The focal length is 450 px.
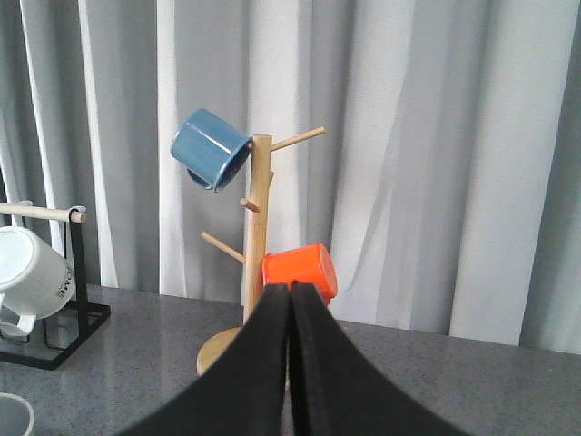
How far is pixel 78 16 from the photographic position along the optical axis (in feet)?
2.122

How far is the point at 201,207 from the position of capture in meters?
0.694

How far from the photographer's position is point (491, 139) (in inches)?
22.30

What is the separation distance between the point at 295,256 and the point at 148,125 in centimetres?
33.8

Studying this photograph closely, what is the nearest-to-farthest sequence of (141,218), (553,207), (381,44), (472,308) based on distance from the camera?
(381,44) → (553,207) → (472,308) → (141,218)

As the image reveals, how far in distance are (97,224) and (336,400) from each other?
2.376 feet

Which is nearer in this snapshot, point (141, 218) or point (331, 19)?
point (331, 19)

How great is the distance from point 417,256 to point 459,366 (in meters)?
0.152

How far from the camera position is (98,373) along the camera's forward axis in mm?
539

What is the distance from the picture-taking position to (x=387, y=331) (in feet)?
2.162

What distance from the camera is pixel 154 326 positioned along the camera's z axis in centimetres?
63.8

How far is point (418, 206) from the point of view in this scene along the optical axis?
2.009 feet

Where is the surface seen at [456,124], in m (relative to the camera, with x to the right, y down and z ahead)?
(0.223, -0.109, 0.593)

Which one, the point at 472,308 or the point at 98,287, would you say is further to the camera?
the point at 98,287

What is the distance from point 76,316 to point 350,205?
0.415 meters

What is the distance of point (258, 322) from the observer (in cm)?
9.0

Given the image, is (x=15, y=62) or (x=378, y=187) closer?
(x=378, y=187)

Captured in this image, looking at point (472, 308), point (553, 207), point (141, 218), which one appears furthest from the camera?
point (141, 218)

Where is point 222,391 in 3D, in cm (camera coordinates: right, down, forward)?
(-1.0, 2.7, 6.6)

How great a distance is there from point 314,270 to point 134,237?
1.218 ft

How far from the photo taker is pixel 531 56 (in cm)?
52.3

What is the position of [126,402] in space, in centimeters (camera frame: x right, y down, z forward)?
(-17.7, 21.5, 49.6)

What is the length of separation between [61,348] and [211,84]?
1.311 feet
